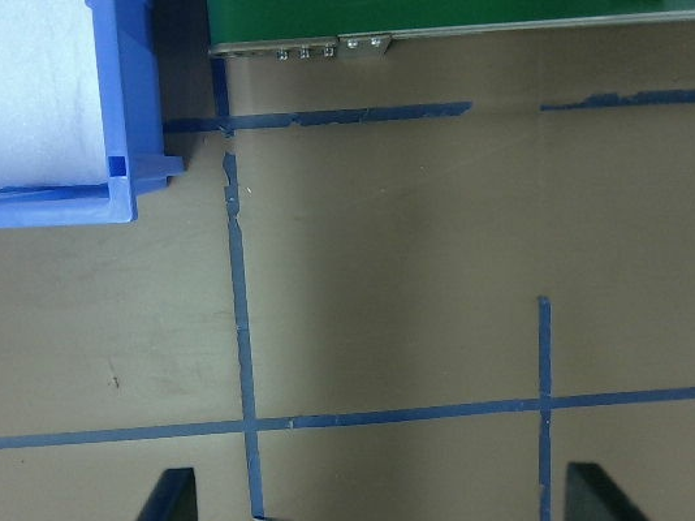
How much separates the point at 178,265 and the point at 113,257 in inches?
1.96

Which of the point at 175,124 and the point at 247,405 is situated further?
the point at 247,405

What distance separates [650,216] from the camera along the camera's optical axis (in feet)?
1.577

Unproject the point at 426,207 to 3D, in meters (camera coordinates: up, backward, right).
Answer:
(0.041, -0.468, 0.061)

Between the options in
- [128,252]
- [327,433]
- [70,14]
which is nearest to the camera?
[70,14]

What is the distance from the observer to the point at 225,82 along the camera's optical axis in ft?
1.457

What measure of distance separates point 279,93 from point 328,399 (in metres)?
0.242

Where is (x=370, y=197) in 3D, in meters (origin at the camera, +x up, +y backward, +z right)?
(0.048, -0.464, 0.017)

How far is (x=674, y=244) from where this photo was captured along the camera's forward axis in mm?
485

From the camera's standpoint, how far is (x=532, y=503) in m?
0.512

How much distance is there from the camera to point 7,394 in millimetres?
470

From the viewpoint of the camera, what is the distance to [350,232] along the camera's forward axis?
0.467 metres

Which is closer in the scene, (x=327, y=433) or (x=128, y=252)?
(x=128, y=252)

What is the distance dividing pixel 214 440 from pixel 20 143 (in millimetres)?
268

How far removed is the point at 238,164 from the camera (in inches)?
17.87

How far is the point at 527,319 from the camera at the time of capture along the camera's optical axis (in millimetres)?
487

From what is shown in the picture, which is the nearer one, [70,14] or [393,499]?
[70,14]

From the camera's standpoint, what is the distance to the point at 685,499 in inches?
20.52

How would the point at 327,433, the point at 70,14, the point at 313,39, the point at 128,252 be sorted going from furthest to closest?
the point at 327,433, the point at 128,252, the point at 70,14, the point at 313,39

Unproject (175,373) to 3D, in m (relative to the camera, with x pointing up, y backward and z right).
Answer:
(-0.090, -0.476, -0.137)

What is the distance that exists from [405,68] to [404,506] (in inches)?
13.86

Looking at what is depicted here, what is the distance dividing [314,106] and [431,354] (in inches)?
8.47

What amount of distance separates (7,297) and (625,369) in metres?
0.495
